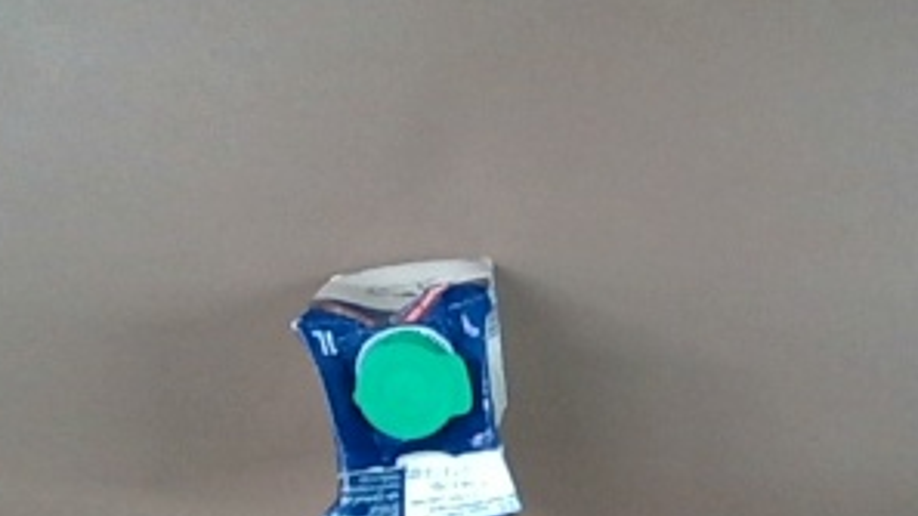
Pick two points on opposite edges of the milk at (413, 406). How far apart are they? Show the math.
True size ≈ 5.2 cm
Edges: (332, 415), (504, 397)
Size in pixels = √((504 − 332)² + (415 − 397)²) = 173 px
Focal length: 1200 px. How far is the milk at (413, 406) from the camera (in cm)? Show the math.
Depth = focal length × true size ÷ size in pixels = 1200 × 5.2 ÷ 173 = 36.1 cm
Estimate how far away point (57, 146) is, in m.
0.54
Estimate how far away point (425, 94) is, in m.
0.54
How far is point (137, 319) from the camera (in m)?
0.55
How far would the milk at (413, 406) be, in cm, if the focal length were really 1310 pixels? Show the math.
Depth = focal length × true size ÷ size in pixels = 1310 × 5.2 ÷ 173 = 39.4 cm
